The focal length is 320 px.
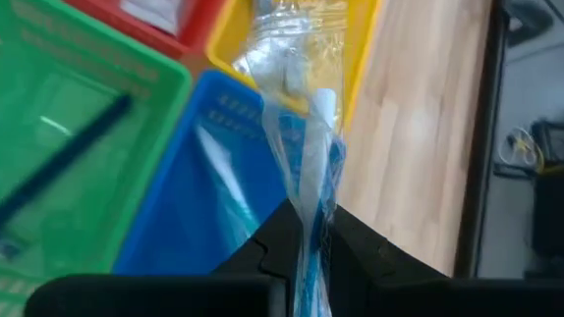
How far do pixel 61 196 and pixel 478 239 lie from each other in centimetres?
39.9

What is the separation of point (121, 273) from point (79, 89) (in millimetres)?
122

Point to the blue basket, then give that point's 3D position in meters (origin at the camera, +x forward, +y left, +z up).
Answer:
(183, 199), at (0.226, 0.070, -0.029)

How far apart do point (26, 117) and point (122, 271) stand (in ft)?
0.372

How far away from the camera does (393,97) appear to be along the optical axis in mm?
343

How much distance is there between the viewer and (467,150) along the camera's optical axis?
0.394m

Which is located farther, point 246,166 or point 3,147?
point 246,166

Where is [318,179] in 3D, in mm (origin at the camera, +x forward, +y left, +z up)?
(85, -10, -6)

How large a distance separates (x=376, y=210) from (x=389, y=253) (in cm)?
26.0

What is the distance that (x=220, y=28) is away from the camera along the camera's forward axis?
0.196 m

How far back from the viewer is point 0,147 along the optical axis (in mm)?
182

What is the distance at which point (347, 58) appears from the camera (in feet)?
0.872

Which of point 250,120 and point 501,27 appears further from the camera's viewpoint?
point 501,27

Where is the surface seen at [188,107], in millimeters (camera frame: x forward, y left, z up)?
(182, 53, 29)

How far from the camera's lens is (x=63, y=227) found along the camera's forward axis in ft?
0.628

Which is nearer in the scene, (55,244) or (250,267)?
(250,267)

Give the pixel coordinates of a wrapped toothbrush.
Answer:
(301, 126)

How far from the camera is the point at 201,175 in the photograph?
0.758 ft

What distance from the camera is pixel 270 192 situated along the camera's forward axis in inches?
10.21
